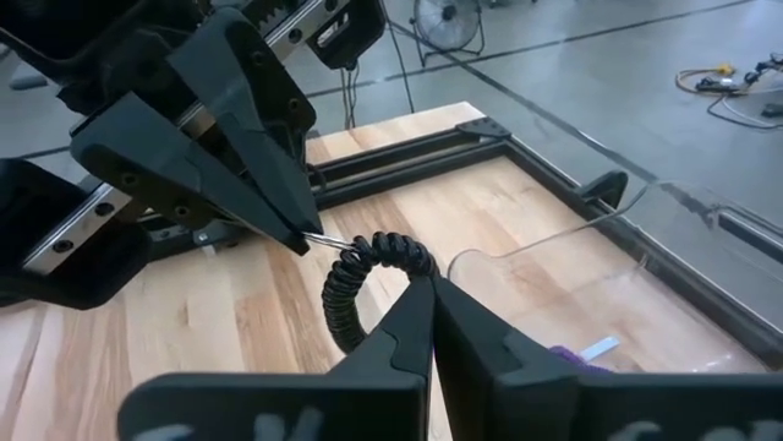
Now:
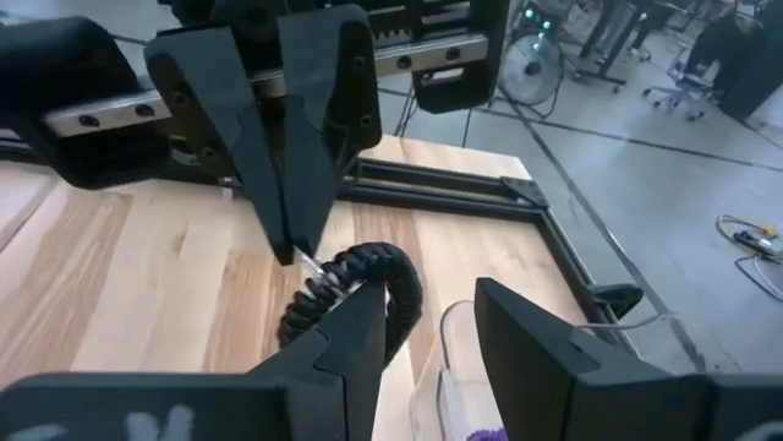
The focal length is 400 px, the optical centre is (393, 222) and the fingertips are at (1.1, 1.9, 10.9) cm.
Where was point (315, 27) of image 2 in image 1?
[203, 47]
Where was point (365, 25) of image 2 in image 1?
[244, 21]
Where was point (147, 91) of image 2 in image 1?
[96, 190]
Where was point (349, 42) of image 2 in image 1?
[239, 44]
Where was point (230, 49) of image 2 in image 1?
[145, 109]
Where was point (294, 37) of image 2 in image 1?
[191, 67]
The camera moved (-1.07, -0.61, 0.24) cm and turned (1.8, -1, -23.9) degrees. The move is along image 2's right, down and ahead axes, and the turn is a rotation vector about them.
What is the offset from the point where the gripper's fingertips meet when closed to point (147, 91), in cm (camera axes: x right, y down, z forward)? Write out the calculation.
Match in image 1: (96, 190)
Lens distortion: small
With the camera's turn undone = (96, 190) rotated by (-1.8, 1, 23.9) degrees = (143, 89)
Shift in x = 143 - 147 = -4 px, too small to triangulate
Estimated depth ≈ 15.1 cm
Right of the camera = (x - centre x) · depth / focal length = (147 - 393) · 15.1 / 400 = -9.3 cm
Down from the camera = (y - centre y) · depth / focal length = (91 - 222) · 15.1 / 400 = -4.9 cm
Offset = (right, down, depth) - fingertips = (-9.3, -4.9, 15.1) - (1.1, 1.9, 10.9) = (-10.4, -6.8, 4.2) cm
Is that point where the fingertips would close? no
